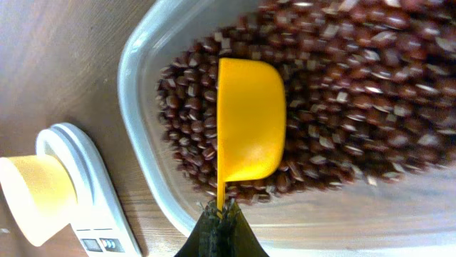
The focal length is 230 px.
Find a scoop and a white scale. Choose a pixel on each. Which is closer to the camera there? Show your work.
Scoop: pixel (251, 96), depth ≈ 9.9 cm
White scale: pixel (100, 227), depth ≈ 31.8 cm
Comparison: 9.9 < 31.8
Answer: scoop
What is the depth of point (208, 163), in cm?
12.9
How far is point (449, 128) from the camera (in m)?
0.079
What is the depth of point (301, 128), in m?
0.111
